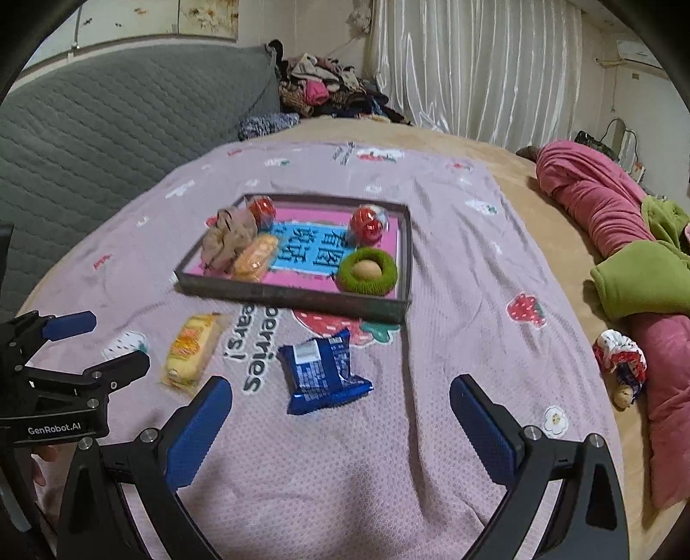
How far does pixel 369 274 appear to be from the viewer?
30.6cm

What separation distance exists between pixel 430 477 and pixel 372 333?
0.530 ft

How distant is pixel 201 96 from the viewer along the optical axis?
2.447 feet

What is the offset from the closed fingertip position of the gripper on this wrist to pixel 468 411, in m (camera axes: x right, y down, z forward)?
(0.050, 0.008, -0.037)

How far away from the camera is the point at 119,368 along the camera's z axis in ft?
0.385

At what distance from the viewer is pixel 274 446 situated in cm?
18.4

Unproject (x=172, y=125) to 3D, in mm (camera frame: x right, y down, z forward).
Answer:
(-630, -653, 665)

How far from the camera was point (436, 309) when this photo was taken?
29.6cm

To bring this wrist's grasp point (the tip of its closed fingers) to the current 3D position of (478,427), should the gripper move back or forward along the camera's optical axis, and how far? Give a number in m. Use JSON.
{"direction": "back", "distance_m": 0.047}

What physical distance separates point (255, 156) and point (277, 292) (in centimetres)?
62.1

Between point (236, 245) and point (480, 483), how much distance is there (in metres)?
0.376

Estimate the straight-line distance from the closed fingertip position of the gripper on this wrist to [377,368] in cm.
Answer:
12.3

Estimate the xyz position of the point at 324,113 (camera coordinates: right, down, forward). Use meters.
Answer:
(-0.127, -1.284, 1.471)

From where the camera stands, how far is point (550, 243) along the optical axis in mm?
435

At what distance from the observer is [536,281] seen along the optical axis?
0.338 meters

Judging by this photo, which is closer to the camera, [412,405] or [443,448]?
[443,448]

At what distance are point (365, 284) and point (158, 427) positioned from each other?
26.9 centimetres

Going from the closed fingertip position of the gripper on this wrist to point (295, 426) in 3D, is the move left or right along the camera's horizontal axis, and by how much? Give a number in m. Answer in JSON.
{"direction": "left", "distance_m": 0.040}

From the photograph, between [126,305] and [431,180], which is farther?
[431,180]

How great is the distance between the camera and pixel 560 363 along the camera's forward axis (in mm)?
232

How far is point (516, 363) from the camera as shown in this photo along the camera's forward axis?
0.237 metres

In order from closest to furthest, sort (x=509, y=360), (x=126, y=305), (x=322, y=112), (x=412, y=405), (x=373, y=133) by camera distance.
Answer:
(x=412, y=405)
(x=509, y=360)
(x=126, y=305)
(x=373, y=133)
(x=322, y=112)

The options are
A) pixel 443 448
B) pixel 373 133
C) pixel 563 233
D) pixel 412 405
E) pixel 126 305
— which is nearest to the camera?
pixel 443 448

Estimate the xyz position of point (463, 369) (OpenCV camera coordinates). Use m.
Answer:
(0.118, 0.067, 0.235)

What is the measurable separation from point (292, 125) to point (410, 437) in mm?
1515

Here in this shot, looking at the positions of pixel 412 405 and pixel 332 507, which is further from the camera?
pixel 412 405

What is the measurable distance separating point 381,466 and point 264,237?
0.311 meters
